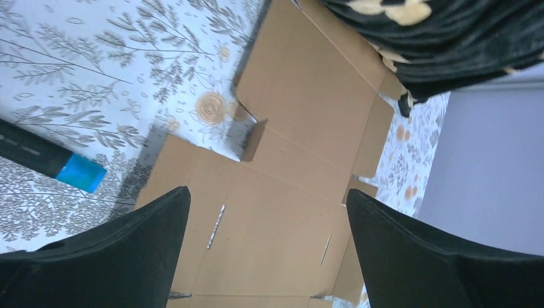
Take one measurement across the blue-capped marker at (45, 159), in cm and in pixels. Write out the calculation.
Real span: about 2.6 cm
Edge pixels: (40, 172), (54, 143)
Span in the image = sqrt((54 - 40)^2 + (172 - 143)^2) = 32 px
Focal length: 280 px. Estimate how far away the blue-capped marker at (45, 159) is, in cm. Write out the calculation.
Distance = focal length * real span / span in the image = 280 * 2.6 / 32 = 22.8 cm
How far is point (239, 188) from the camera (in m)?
0.378
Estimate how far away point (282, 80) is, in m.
0.401
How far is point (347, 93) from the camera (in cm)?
50.4
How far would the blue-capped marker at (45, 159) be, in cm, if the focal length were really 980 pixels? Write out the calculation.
Distance = focal length * real span / span in the image = 980 * 2.6 / 32 = 79.6 cm
